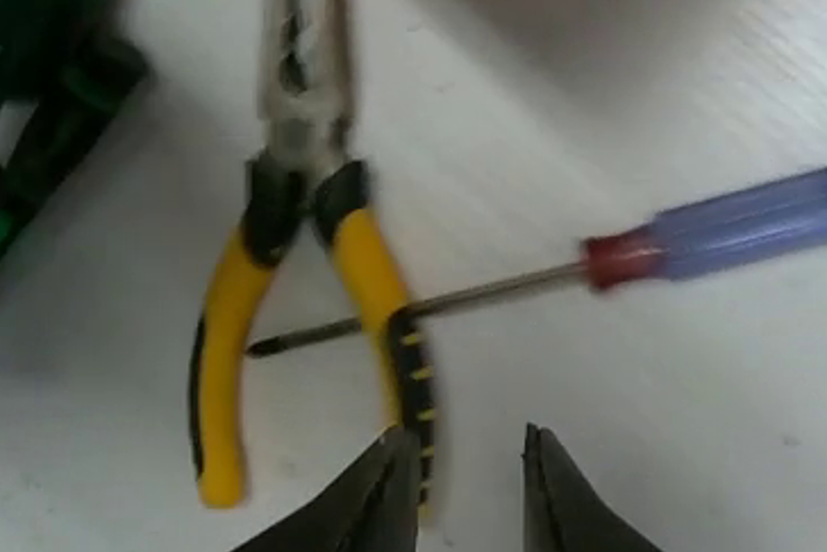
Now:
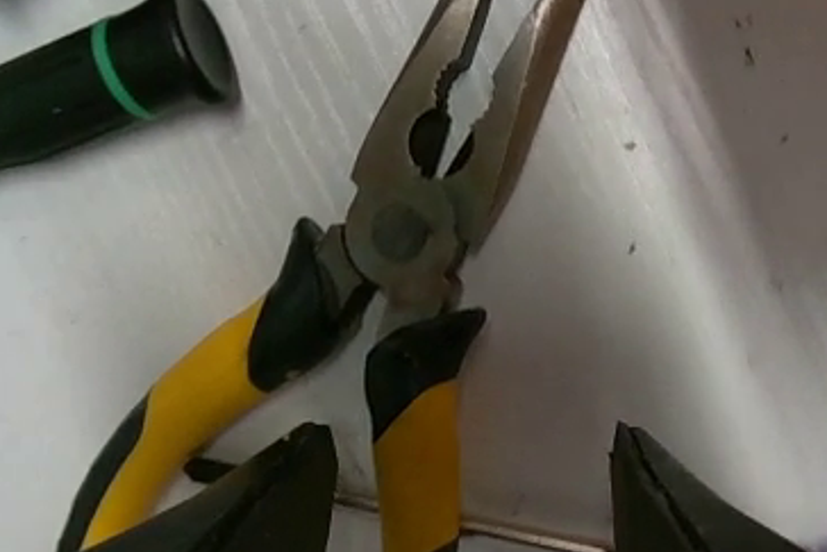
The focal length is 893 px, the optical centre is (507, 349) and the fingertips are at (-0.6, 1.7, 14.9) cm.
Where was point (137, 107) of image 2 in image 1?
[109, 106]
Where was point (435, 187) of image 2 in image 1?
[304, 99]
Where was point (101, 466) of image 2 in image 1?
[193, 365]
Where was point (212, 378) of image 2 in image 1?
[235, 279]
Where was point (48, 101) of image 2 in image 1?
[72, 137]
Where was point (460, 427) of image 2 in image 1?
[382, 235]
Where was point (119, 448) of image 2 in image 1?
[198, 348]
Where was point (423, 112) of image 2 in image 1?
[281, 59]
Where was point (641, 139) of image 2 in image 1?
[416, 21]
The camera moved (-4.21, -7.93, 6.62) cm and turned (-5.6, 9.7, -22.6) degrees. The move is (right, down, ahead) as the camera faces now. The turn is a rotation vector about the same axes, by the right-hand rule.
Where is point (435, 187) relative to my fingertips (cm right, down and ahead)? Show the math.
Match in image 1: (304, 99)
Lens distortion: small
Corrected for the turn = (304, 99) rotated by (5.6, -9.7, 22.6) degrees = (272, -106)
Disparity in y = -106 - 187 = -293 px
Pixels from centre = -106 - 349 = -455 px
Depth = (focal length * move down - pixels from centre * move ahead) / disparity = (893 * (-7.93) - (-455) * 6.62) / (-293) = (-7081.49 - (-3012.1)) / (-293) = -4069.39 / (-293) = 13.9 cm
Right of the camera = (x - centre x) * depth / focal length = (435 - 507) * 13.9 / 893 = -1.1 cm
Down from the camera = (y - centre y) * depth / focal length = (187 - 349) * 13.9 / 893 = -2.5 cm
Offset = (right, down, depth) - fingertips = (-1.1, -2.5, 13.9) - (-0.6, 1.7, 14.9) = (-0.5, -4.2, -1.0) cm
Is that point where the fingertips would close? no
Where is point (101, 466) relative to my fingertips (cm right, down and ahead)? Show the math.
Match in image 1: (193, 365)
Lens distortion: small
Corrected for the turn = (193, 365) rotated by (5.6, -9.7, 22.6) degrees = (48, 113)
Disparity in y = 113 - 466 = -353 px
Pixels from centre = 113 - 349 = -236 px
Depth = (focal length * move down - pixels from centre * move ahead) / disparity = (893 * (-7.93) - (-236) * 6.62) / (-353) = (-7081.49 - (-1562.32)) / (-353) = -5519.17 / (-353) = 15.6 cm
Right of the camera = (x - centre x) * depth / focal length = (101 - 507) * 15.6 / 893 = -7.1 cm
Down from the camera = (y - centre y) * depth / focal length = (466 - 349) * 15.6 / 893 = 2.0 cm
Offset = (right, down, depth) - fingertips = (-7.1, 2.0, 15.6) - (-0.6, 1.7, 14.9) = (-6.5, 0.3, 0.7) cm
Is that point where the fingertips would close? no
